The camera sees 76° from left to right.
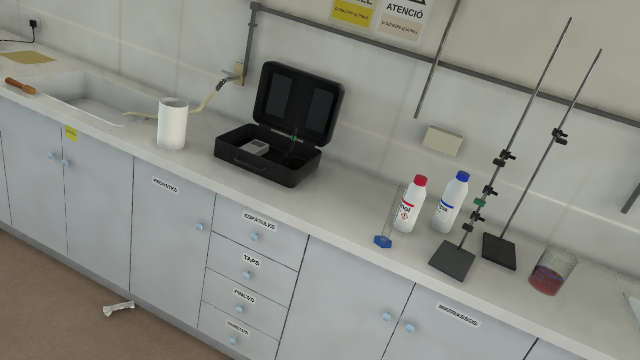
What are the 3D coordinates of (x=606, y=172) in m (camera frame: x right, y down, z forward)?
(1.126, -0.029, 1.619)

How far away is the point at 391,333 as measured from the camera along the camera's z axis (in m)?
1.565

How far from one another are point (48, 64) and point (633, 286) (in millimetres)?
3027

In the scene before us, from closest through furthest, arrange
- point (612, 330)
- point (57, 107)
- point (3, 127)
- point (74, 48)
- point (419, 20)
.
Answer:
1. point (612, 330)
2. point (419, 20)
3. point (57, 107)
4. point (3, 127)
5. point (74, 48)

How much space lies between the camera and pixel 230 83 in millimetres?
2126

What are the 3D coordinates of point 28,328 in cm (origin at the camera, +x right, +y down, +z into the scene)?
(-137.8, 70.2, 194.6)

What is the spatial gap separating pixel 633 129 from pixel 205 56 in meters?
1.911

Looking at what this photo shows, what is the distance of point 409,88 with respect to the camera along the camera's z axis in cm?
179.3

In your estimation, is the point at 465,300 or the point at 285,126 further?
the point at 285,126

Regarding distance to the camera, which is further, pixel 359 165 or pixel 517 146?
pixel 359 165

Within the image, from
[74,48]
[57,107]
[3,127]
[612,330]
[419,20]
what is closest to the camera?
[612,330]

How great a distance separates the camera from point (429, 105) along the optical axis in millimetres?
1786

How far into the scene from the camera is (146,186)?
1792mm

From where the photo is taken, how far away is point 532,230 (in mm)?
1805

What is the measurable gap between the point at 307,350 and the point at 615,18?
172.8 centimetres

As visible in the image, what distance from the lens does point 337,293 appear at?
1597 millimetres

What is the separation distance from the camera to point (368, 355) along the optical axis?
1647 mm

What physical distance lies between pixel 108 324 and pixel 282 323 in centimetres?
95.5

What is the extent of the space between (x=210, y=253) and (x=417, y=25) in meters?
1.300

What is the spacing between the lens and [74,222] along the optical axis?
6.818 feet

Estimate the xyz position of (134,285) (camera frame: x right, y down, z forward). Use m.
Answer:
(-0.933, 0.531, 2.071)

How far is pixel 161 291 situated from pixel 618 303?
1.938 m

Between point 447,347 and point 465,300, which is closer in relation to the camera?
point 465,300
